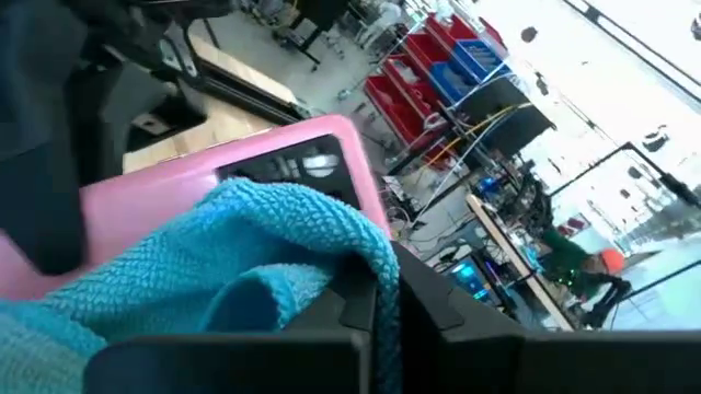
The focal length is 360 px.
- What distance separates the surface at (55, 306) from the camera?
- 3.3 inches
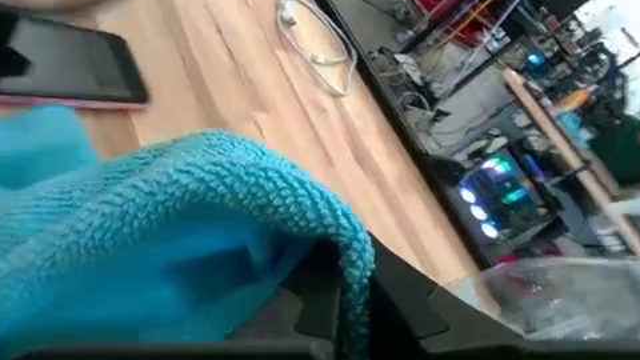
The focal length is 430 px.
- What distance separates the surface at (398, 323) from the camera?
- 2.6 inches
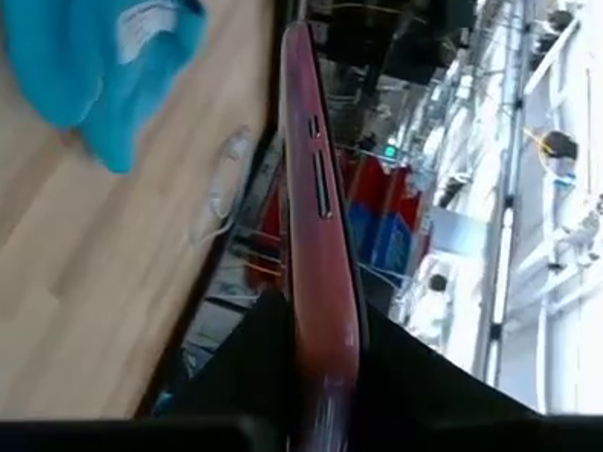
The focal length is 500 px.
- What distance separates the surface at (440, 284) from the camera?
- 148.3 inches
